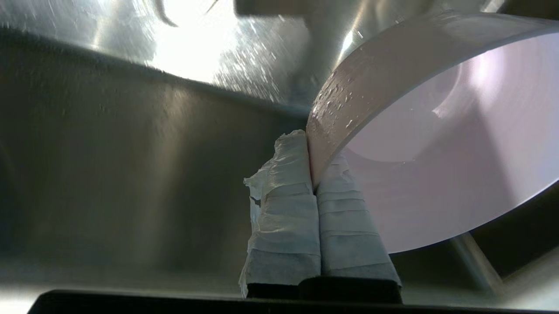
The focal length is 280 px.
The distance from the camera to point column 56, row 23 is 24.6cm.
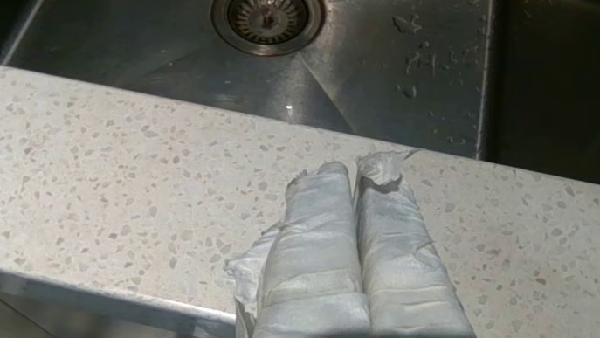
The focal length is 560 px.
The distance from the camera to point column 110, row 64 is 57.0cm.
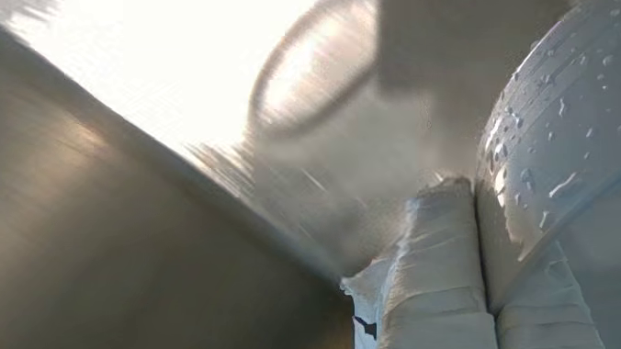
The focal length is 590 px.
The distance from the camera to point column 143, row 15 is 32.4cm.
